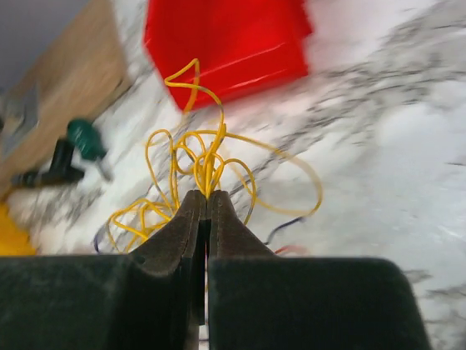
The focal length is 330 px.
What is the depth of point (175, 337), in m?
0.06
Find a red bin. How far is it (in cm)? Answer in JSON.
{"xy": [230, 11], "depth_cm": 33.5}
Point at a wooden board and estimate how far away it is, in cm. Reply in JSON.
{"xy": [80, 75], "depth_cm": 45.1}
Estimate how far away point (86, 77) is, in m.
0.44
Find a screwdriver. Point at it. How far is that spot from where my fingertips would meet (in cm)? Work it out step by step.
Where the fingertips would meet: pixel (210, 200), depth ≈ 14.9 cm
Screwdriver: pixel (83, 134), depth ≈ 37.3 cm
Ahead = object depth - fingertip depth = 37.3 - 14.9 = 22.4 cm
Right of the fingertips ≈ -15.4 cm
Down from the fingertips ≈ -4.5 cm
Total distance = √(ahead² + right² + down²) = √(22.4² + (-15.4)² + (-4.5)²) = 27.6 cm
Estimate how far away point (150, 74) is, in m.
0.38
